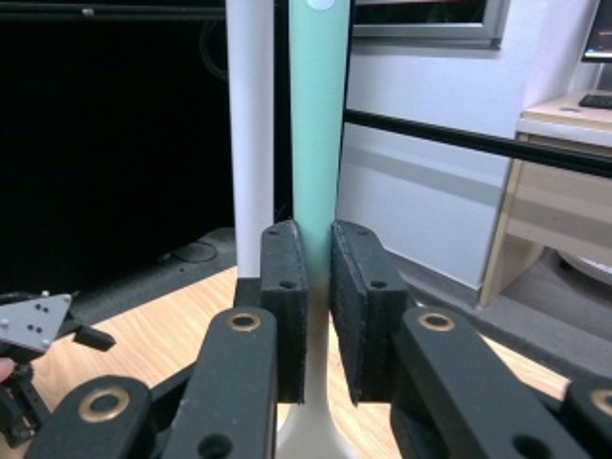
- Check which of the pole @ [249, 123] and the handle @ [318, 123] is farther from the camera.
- The pole is farther.
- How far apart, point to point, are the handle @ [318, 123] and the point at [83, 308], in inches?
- approx 68.1 in
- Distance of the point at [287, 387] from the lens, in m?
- The point at [287, 387] sits about 0.081 m away.
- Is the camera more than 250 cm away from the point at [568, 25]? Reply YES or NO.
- NO
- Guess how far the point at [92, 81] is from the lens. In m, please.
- Roughly 1.342 m.
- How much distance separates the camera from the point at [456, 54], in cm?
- 142.2 cm from the camera.
